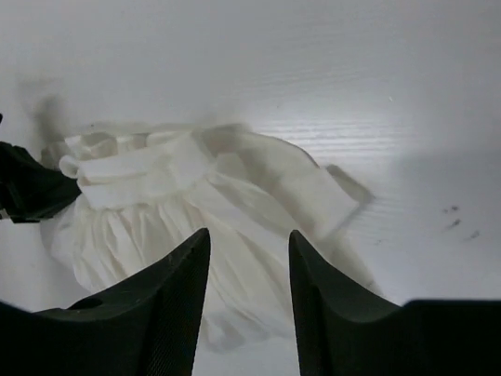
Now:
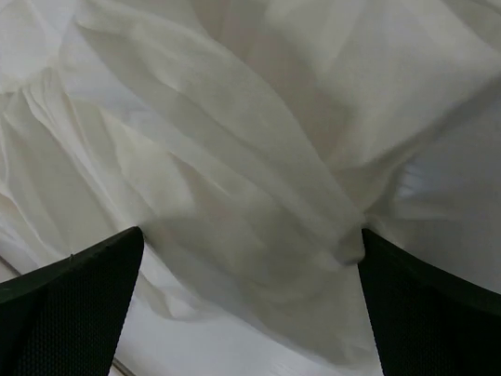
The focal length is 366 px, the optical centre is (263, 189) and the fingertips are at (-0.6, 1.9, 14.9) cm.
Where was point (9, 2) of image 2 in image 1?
[154, 161]
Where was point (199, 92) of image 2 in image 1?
[260, 208]
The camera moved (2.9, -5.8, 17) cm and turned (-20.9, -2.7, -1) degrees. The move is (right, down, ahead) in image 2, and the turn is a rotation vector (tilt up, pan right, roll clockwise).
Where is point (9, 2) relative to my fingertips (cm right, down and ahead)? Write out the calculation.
In image 1: (154, 161)
Lens distortion: small
Without the rotation = (154, 161) rotated by (20.9, 2.7, 1) degrees = (164, 16)
Shift in x = 164 - 9 = 155 px
Pixels from centre = 164 - 263 = -99 px
Depth = (focal length * move right - pixels from centre * move ahead) / shift = (366 * 2.9 - (-99) * 17) / 155 = (1061.4 - (-1683)) / 155 = 2744.4 / 155 = 17.7 cm
Right of the camera ~ -12.4 cm
Down from the camera ~ -9.2 cm
Offset = (right, down, depth) - fingertips = (-12.4, -9.2, 17.7) - (-0.6, 1.9, 14.9) = (-11.8, -11.1, 2.8) cm
Between the fingers? no
